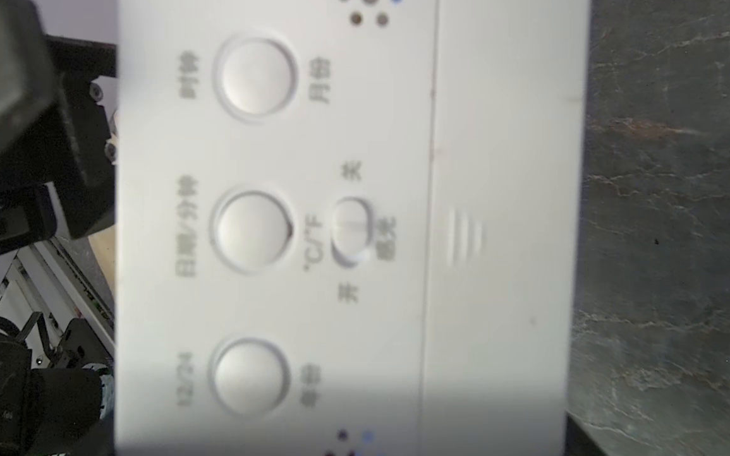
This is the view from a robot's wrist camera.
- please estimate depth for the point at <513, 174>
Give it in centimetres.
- Approx. 6 centimetres.
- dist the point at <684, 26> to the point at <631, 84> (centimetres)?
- Approx. 4 centimetres.
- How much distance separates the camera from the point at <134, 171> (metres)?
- Approx. 0.05 metres.
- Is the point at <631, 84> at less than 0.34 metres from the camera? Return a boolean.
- True
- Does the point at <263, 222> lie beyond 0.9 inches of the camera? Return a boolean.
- True
